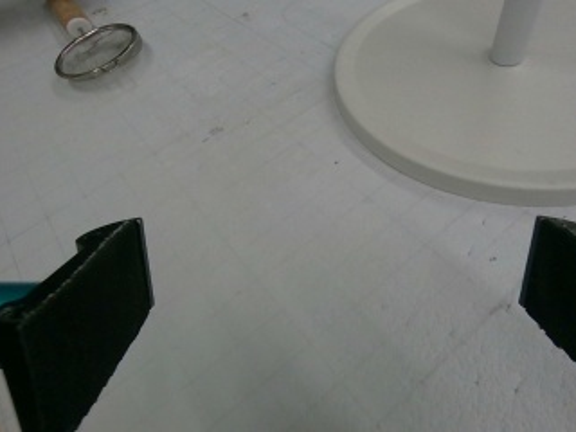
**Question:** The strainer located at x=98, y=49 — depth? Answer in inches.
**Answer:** I'd estimate 13.4 inches.

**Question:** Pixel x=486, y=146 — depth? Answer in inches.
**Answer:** I'd estimate 7.7 inches.

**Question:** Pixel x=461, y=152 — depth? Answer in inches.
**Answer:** I'd estimate 7.8 inches.

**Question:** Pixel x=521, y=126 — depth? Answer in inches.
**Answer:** I'd estimate 7.9 inches.

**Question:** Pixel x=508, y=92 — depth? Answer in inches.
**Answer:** I'd estimate 8.6 inches.

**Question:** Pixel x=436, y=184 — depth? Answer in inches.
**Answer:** I'd estimate 7.8 inches.

